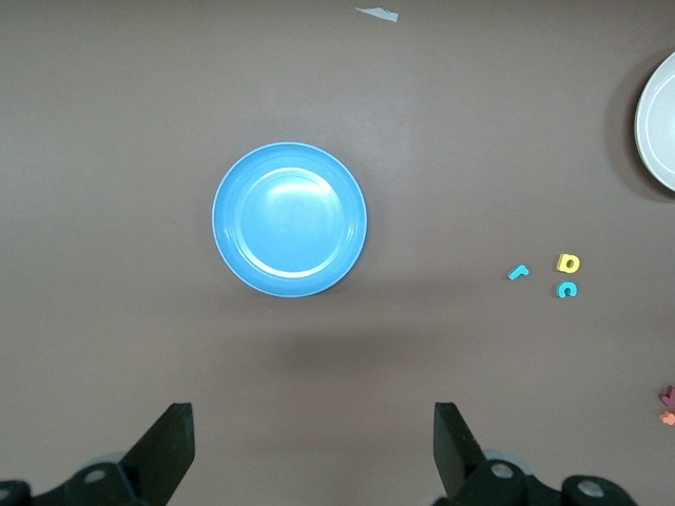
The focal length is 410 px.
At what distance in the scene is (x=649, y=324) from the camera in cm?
56.3

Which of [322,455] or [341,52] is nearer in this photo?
[341,52]

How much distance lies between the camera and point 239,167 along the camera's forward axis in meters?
0.518

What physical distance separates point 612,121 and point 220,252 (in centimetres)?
53.7

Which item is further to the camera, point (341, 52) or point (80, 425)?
point (80, 425)

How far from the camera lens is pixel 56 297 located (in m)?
0.560

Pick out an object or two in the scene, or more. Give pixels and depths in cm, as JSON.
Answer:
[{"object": "blue plate", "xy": [290, 220], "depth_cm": 54.1}]

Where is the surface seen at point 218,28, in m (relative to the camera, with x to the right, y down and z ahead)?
(-0.155, -0.291, 0.517)

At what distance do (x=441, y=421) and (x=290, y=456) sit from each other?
51.8cm

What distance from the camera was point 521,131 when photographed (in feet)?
1.743

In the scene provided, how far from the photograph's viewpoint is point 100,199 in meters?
0.543

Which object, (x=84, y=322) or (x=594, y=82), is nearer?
(x=594, y=82)

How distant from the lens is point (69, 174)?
21.23 inches

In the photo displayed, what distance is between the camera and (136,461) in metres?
0.114

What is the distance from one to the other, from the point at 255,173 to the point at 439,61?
27.6 cm

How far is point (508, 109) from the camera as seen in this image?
52.8cm

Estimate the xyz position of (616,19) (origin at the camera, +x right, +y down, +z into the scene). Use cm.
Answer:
(34.9, -30.1, 51.3)

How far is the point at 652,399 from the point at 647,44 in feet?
1.571
